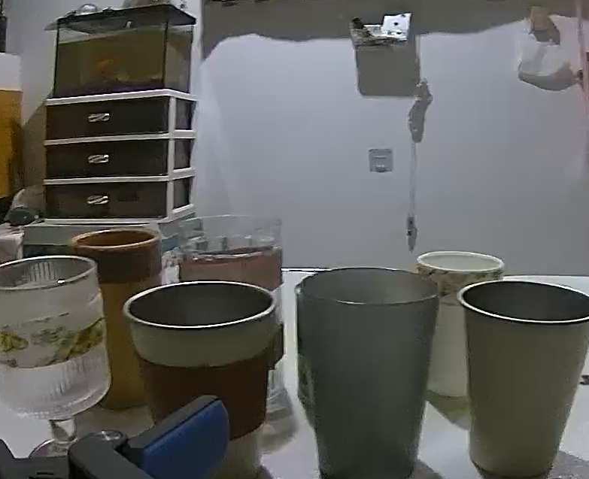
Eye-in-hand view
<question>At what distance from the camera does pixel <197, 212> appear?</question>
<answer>141.1 cm</answer>
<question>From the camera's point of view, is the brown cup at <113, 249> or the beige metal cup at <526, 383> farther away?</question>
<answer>the brown cup</answer>
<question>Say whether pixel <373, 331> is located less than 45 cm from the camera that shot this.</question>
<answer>yes</answer>
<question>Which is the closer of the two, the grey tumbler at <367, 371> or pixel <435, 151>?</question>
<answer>the grey tumbler at <367, 371></answer>
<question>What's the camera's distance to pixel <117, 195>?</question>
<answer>120.2 cm</answer>
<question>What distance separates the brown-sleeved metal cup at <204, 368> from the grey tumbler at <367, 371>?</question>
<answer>8.0 cm</answer>
